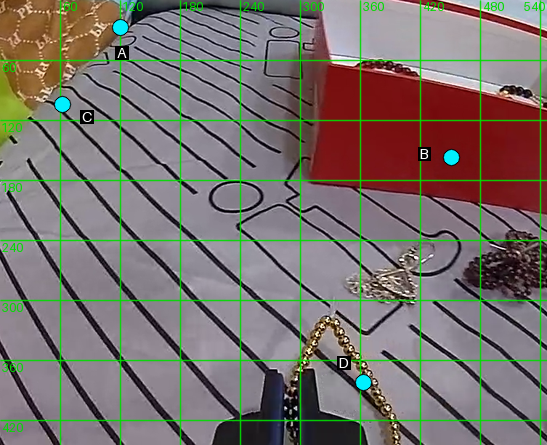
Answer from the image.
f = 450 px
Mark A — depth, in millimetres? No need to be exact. 389 millimeters.
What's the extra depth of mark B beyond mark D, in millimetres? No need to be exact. 57 millimeters.
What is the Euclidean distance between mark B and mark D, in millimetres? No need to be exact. 119 millimeters.
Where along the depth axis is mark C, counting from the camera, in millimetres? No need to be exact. 270 millimeters.
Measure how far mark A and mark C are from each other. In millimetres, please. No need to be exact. 163 millimeters.
